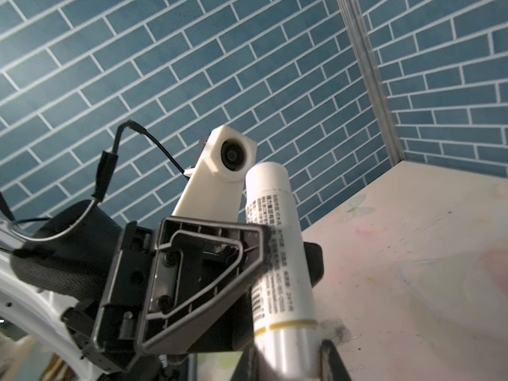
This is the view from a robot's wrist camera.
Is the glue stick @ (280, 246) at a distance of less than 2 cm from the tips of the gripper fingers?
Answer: nope
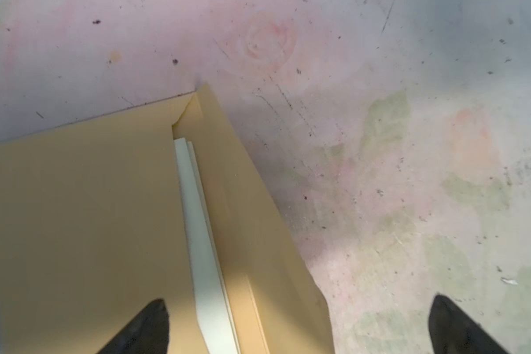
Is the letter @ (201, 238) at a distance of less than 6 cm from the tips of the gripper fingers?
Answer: nope
